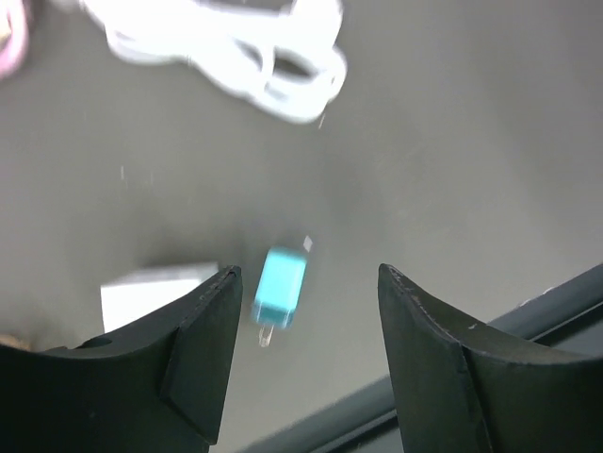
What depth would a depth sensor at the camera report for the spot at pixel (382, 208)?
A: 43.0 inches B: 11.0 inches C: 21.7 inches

B

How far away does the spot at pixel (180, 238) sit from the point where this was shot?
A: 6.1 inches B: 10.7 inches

B

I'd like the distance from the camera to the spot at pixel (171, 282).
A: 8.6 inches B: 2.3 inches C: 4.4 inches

A

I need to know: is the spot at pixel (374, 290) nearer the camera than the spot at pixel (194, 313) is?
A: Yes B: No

B

